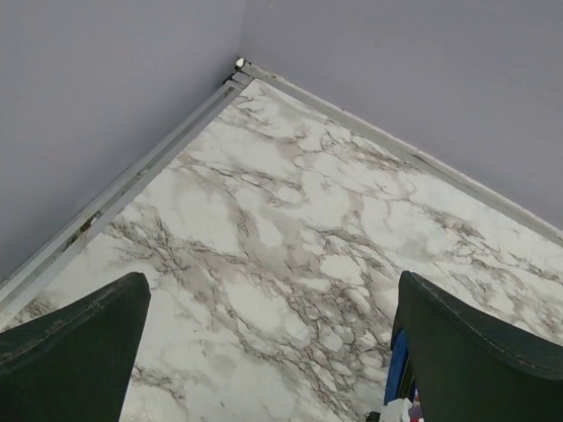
Question: How far away does the spot at pixel column 10, row 275 sit from the point where this was shot? (in cm) Digits only.
Answer: 46.8

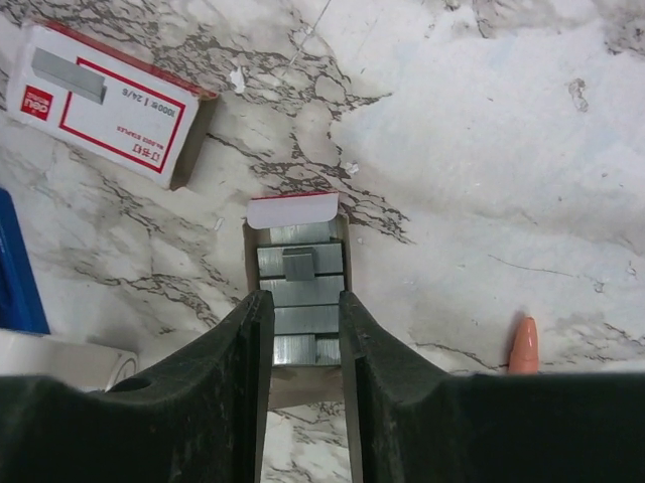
Question: How far away does the spot at pixel column 35, row 290 sit from the point where this was shot? (in cm) Digits only.
Answer: 19.4

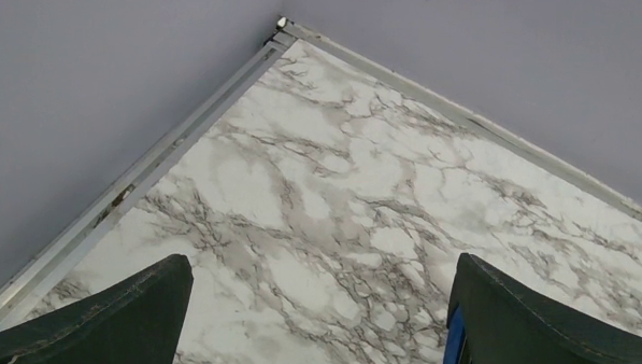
Question: How far away does the spot at pixel column 296, row 45 sit from the point where this was shot? (in cm) Digits only.
Answer: 71.7

